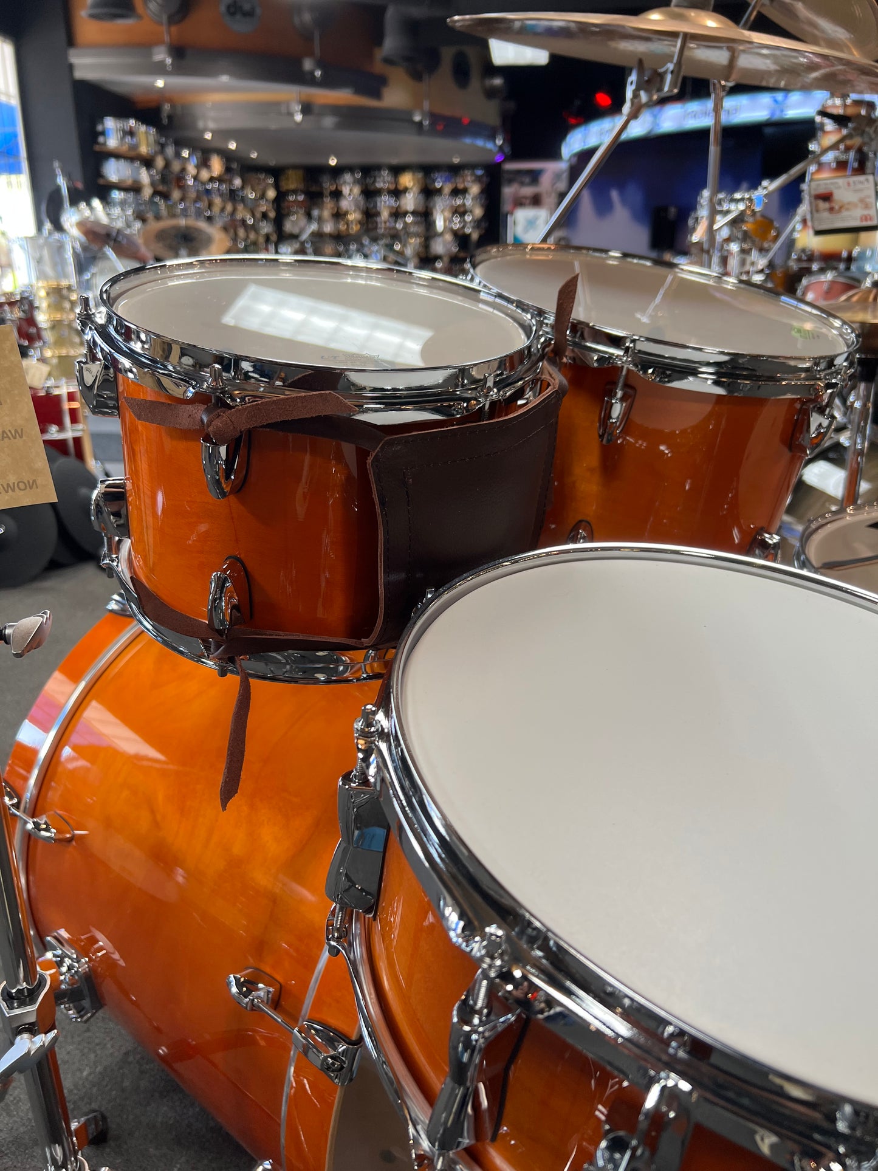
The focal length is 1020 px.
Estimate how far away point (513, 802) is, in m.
0.459
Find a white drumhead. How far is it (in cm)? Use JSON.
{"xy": [318, 315], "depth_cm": 73.0}
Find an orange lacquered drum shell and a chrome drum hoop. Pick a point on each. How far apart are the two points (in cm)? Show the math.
Orange lacquered drum shell: pixel (671, 465), depth ~ 82.0 cm
Chrome drum hoop: pixel (275, 375), depth ~ 57.9 cm
Gap across the image ~ 28.0 cm
Depth gap = 82.0 - 57.9 = 24.1 cm
Straight-line distance = sqrt(gap across the image**2 + depth gap**2) = sqrt(28.0**2 + 24.1**2) = 36.9 cm
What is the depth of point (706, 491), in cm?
82.8
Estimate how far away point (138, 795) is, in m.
0.759
